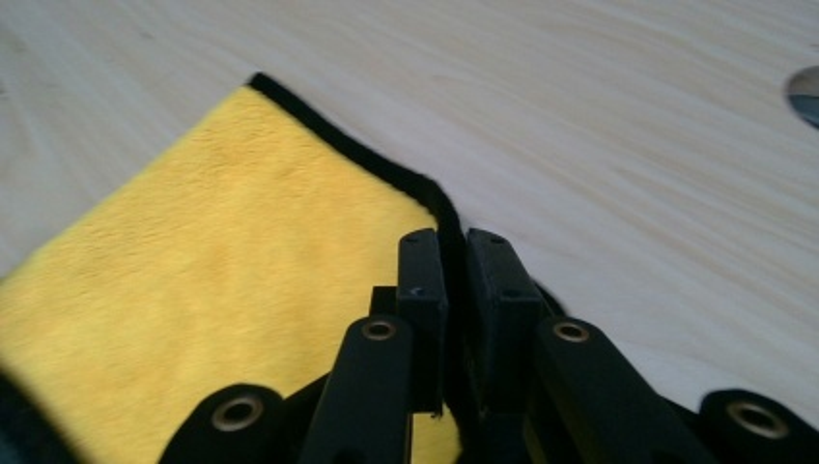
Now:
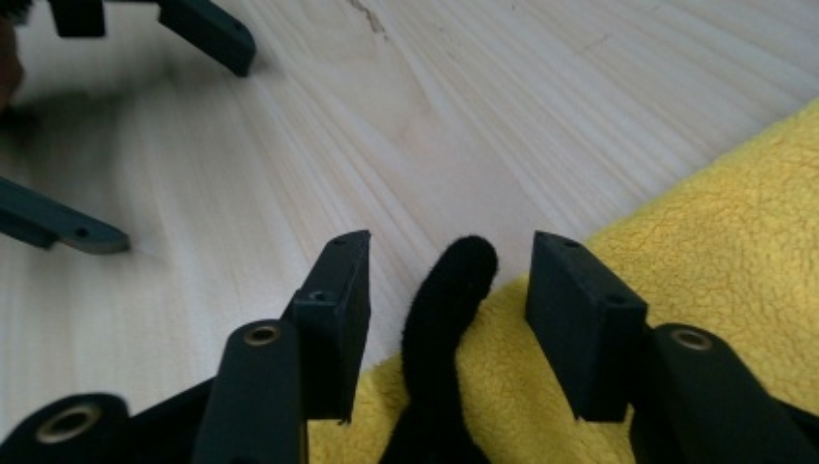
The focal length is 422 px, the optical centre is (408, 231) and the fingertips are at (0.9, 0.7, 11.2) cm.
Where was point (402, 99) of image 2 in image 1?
[8, 145]
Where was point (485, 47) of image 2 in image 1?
[82, 94]
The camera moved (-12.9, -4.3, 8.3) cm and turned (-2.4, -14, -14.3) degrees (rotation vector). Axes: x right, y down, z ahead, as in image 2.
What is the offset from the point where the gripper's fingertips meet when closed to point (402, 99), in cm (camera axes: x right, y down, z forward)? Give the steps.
In image 1: (8, 145)
Lens distortion: small
With the camera's turn undone = (8, 145) rotated by (2.4, 14, 14.3) degrees = (194, 72)
Disparity in x = 194 - 402 = -208 px
Pixels from centre = 194 - 408 = -214 px
Depth = (focal length * move right - pixels from centre * move ahead) / disparity = (422 * (-12.9) - (-214) * 8.3) / (-208) = (-5443.8 - (-1776.2)) / (-208) = -3667.6 / (-208) = 17.6 cm
Right of the camera = (x - centre x) * depth / focal length = (402 - 408) * 17.6 / 422 = -0.3 cm
Down from the camera = (y - centre y) * depth / focal length = (99 - 231) * 17.6 / 422 = -5.5 cm
From the fingertips = (right, down, depth) - fingertips = (-0.3, -5.5, 17.6) - (0.9, 0.7, 11.2) = (-1.2, -6.2, 6.4) cm
Between the fingers? no
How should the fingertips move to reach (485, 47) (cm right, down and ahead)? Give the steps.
In image 1: (82, 94)
Lens distortion: small
With the camera's turn undone = (82, 94) rotated by (2.4, 14, 14.3) degrees = (257, 37)
Disparity in x = 257 - 485 = -228 px
Pixels from centre = 257 - 408 = -151 px
Depth = (focal length * move right - pixels from centre * move ahead) / disparity = (422 * (-12.9) - (-151) * 8.3) / (-228) = (-5443.8 - (-1253.3)) / (-228) = -4190.5 / (-228) = 18.4 cm
Right of the camera = (x - centre x) * depth / focal length = (485 - 408) * 18.4 / 422 = 3.4 cm
Down from the camera = (y - centre y) * depth / focal length = (47 - 231) * 18.4 / 422 = -8.0 cm
From the fingertips = (right, down, depth) - fingertips = (3.4, -8.0, 18.4) - (0.9, 0.7, 11.2) = (2.5, -8.7, 7.2) cm
Between the fingers? no
